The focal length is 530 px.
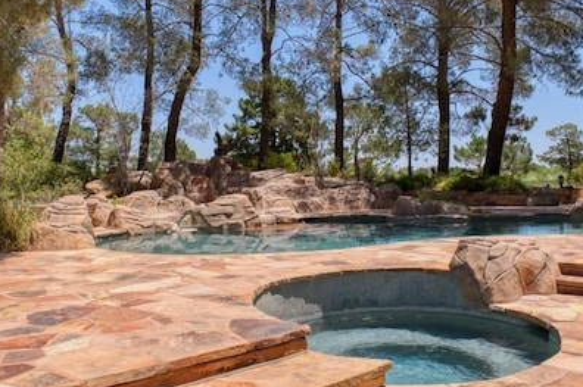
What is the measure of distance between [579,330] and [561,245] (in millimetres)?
3138

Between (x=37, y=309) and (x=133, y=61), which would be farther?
(x=133, y=61)

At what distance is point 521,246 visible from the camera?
4762mm

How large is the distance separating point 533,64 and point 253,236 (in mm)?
9767

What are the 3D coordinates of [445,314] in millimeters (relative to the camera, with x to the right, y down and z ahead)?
(1404, 1099, 4799)

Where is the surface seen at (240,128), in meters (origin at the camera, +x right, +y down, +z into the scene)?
(-1.91, -2.45, 19.98)

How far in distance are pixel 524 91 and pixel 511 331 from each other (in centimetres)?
1457

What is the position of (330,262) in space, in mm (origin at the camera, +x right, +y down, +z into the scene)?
(411, 722, 5527)

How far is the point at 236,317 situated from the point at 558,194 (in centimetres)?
1312

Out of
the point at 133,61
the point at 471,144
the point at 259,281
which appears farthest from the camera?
the point at 471,144

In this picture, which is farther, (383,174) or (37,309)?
(383,174)

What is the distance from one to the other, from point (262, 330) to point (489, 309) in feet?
7.53

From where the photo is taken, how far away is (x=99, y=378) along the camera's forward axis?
2.33 m

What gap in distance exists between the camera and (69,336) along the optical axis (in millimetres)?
2981

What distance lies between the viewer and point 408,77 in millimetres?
16273

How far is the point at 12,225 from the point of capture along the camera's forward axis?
22.5 feet

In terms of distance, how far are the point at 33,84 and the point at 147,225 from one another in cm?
506

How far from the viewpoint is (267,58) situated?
1780 cm

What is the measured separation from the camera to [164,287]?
4334 millimetres

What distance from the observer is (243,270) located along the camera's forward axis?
5196 mm

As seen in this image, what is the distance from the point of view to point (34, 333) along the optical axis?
304cm

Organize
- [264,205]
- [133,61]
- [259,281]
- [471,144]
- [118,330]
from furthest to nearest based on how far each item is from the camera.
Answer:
[471,144], [133,61], [264,205], [259,281], [118,330]

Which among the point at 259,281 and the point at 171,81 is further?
the point at 171,81
